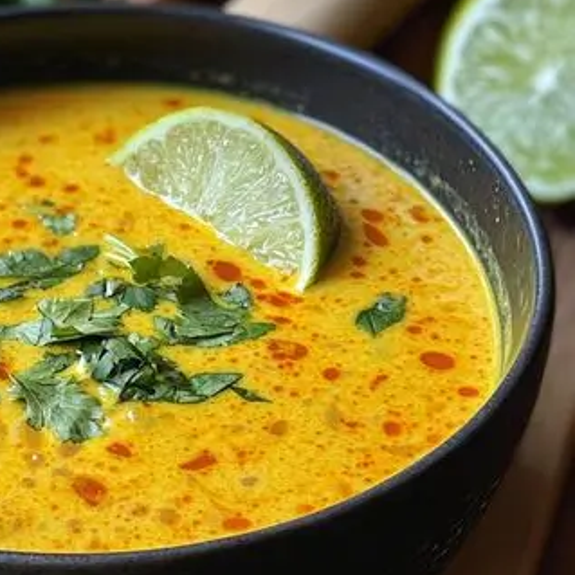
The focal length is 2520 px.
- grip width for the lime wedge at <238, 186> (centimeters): 2.0
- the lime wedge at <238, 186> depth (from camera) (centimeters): 45.2
